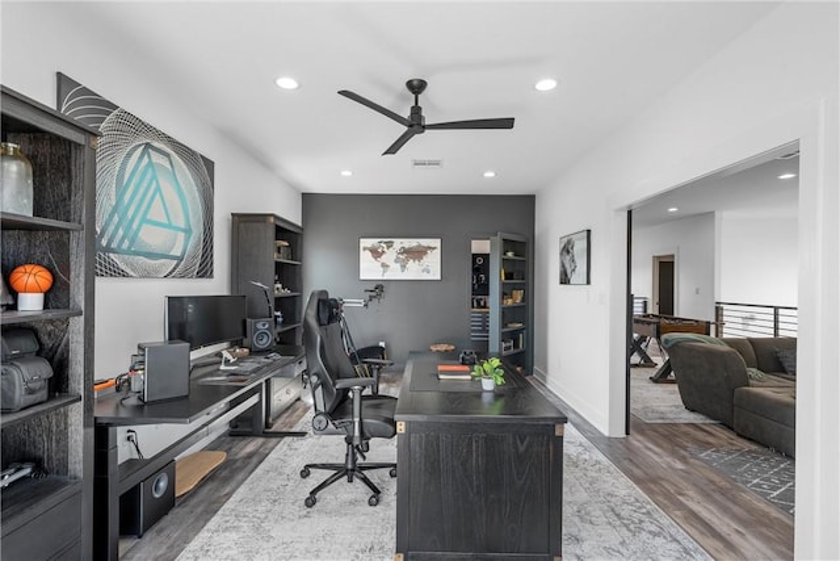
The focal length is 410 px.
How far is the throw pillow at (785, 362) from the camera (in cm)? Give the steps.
Edge pixels: (786, 349), (786, 374)
Real size: about 24.4 cm
Apparent size = 374 - 349 = 25 px
Distance = focal length * real size / apparent size = 410 * 24.4 / 25 = 400.2 cm
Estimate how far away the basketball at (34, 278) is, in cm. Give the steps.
Edge pixels: (8, 278), (54, 278)
Real size: about 17.1 cm
Apparent size = 54 - 8 = 46 px
Distance = focal length * real size / apparent size = 410 * 17.1 / 46 = 152.4 cm
